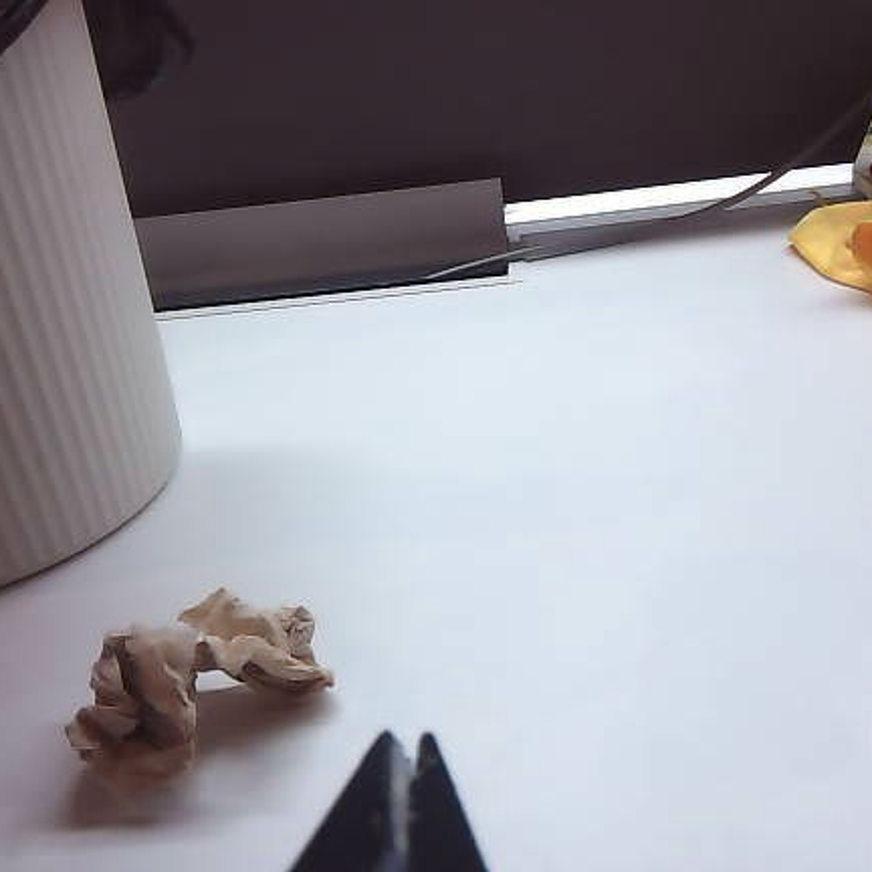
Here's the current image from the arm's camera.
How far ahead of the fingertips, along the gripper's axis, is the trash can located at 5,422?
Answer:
25.7 cm
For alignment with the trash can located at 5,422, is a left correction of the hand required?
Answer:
Yes
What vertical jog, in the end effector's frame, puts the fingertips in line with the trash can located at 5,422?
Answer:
Down: 13.6 cm
